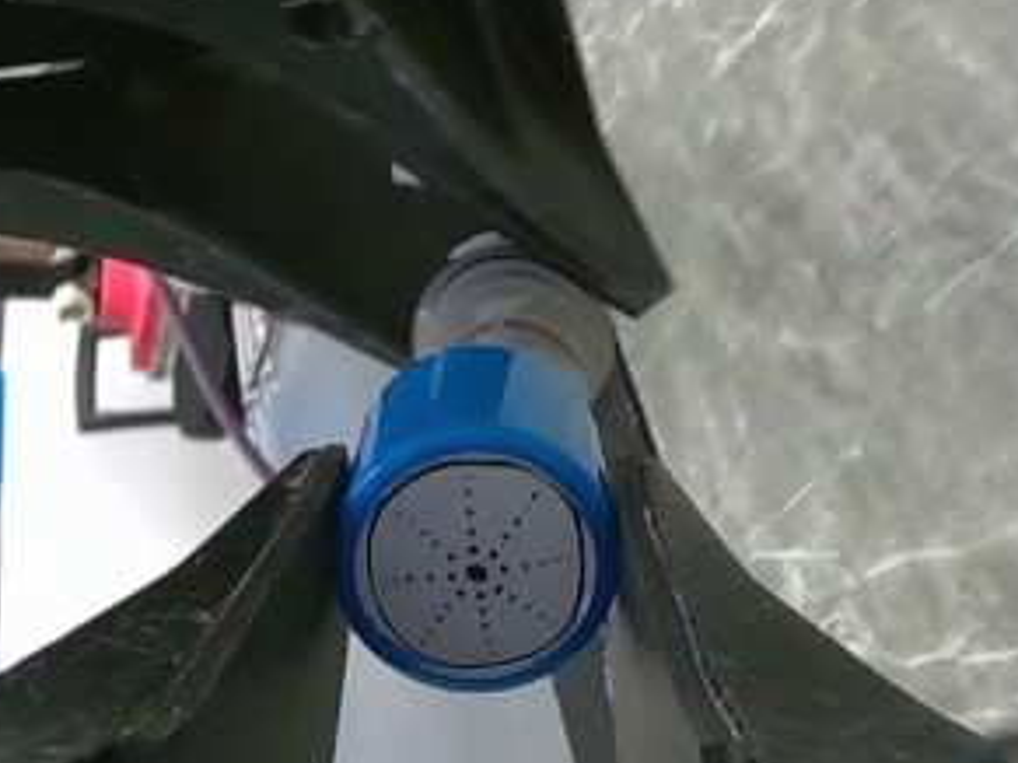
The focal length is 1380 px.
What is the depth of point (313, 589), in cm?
10.2
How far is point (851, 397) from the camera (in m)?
0.424
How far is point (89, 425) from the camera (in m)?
2.098
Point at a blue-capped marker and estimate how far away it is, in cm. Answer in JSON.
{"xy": [477, 523], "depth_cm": 12.7}
